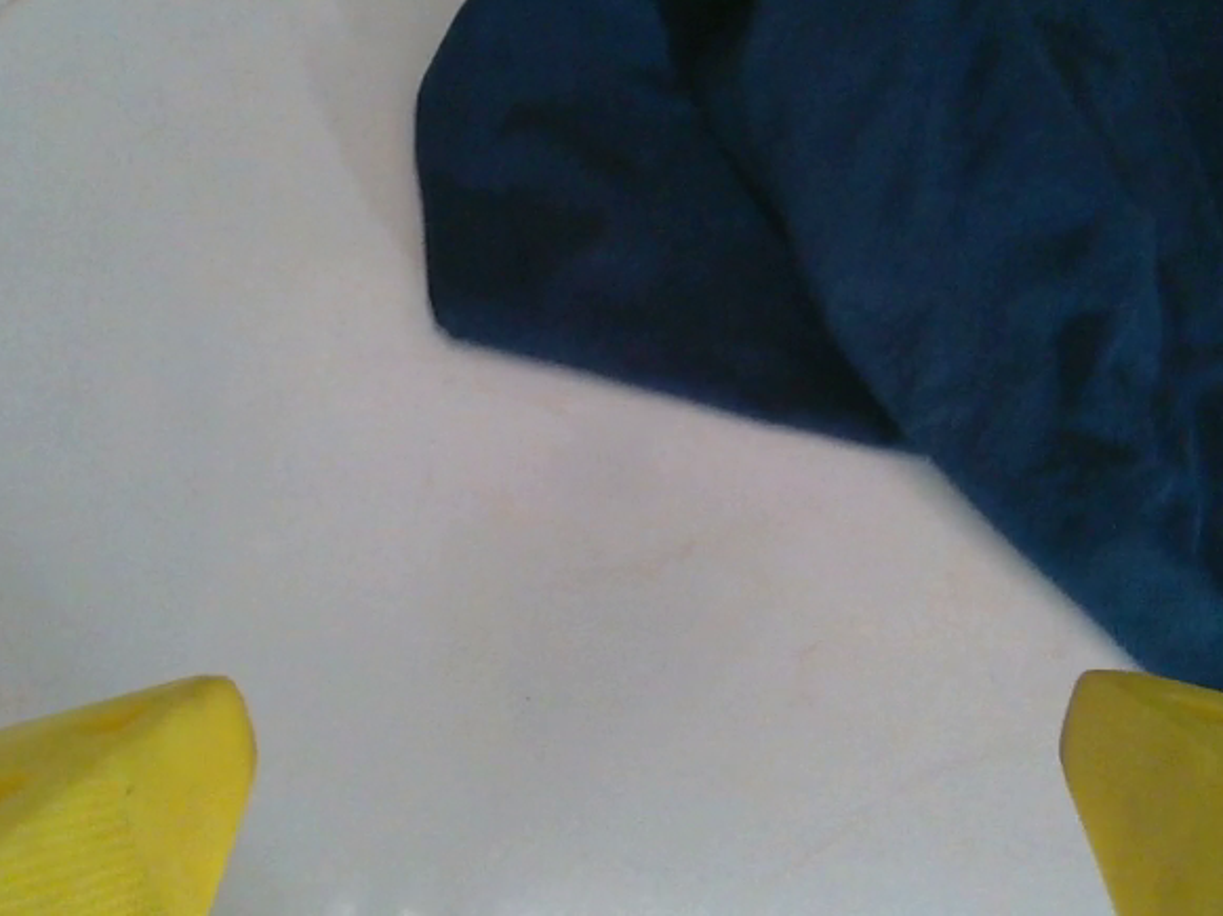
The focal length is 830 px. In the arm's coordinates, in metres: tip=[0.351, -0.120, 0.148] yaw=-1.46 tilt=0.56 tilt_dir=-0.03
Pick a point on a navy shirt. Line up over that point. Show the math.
Navy shirt: at (914, 222)
Spot straight below the gripper: (613, 590)
Error right in the image: about 0.071 m
Error up in the image: about 0.088 m
Image right, in the arm's axes = (cos(yaw), sin(yaw)) = (cos(-1.46), sin(-1.46)) = (0.111, -0.994)
Image up, in the arm's axes = (-sin(yaw), cos(yaw)) = (0.994, 0.111)
Move = error right * image right + error up * image up = 0.071 * (0.111, -0.994) + 0.088 * (0.994, 0.111) = (0.095, -0.061) m
Goal = tip + move = (0.351, -0.120) + (0.095, -0.061) = (0.446, -0.181) m
Length of the move = sqrt(0.095^2 + (-0.061)^2) = 0.113 m
Lined up already (within 0.02 m)? 0.113 >= 0.02, so no
